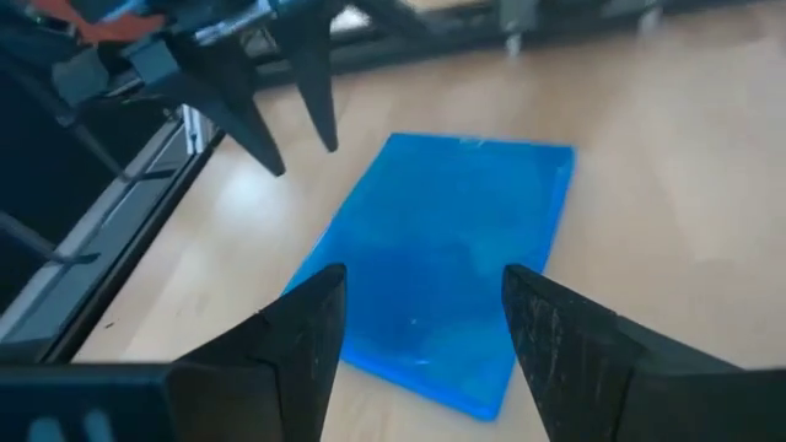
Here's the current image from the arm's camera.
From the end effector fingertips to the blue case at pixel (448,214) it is 13.8cm.
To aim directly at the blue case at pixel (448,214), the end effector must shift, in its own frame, down.
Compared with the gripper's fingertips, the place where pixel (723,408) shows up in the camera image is lower.
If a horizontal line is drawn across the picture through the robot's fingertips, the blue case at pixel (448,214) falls above it.
